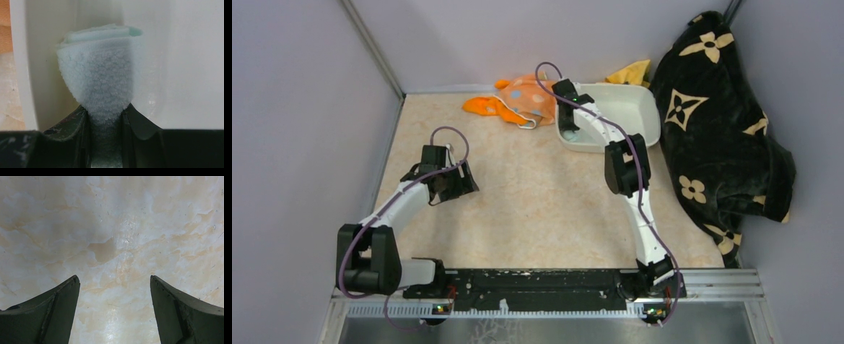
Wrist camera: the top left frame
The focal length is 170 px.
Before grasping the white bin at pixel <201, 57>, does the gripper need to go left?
nope
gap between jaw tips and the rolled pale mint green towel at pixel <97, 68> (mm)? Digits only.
56
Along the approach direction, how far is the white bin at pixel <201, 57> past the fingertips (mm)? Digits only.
40
